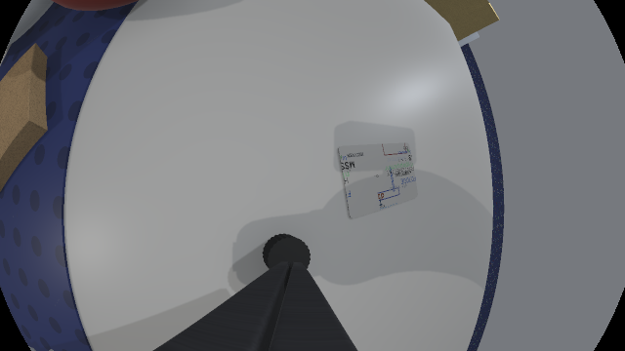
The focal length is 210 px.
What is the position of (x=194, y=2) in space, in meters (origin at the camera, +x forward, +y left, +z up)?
(0.109, 0.099, 0.146)

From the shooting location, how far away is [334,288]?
135 millimetres

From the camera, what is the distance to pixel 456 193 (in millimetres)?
226

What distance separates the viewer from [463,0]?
1.719 ft

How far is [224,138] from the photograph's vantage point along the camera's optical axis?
0.12 meters

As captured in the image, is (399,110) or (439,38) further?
(439,38)

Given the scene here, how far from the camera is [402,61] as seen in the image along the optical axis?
0.21m

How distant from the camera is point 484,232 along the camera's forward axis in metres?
0.28

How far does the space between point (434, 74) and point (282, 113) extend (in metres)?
0.25

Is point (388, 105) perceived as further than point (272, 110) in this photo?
Yes

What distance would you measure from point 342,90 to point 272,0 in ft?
0.37

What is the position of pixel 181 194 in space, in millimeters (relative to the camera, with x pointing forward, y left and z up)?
(101, 75, -11)

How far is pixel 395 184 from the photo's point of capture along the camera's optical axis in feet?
0.56

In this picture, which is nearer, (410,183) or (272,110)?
(272,110)

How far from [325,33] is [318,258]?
19.2 centimetres

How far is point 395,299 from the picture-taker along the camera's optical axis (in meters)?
0.16

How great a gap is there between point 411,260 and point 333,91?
17.2 cm
